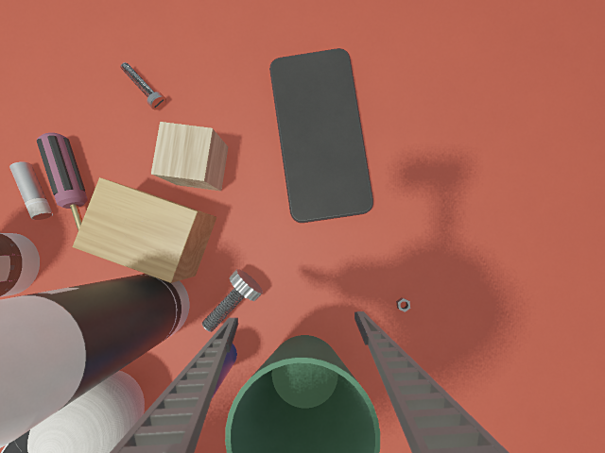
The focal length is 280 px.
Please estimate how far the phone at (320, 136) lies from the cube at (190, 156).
10.7 centimetres
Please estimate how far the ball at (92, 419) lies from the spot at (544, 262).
35.7 centimetres
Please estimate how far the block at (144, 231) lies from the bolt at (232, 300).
8.3 centimetres
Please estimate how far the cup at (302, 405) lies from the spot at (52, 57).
38.4 centimetres
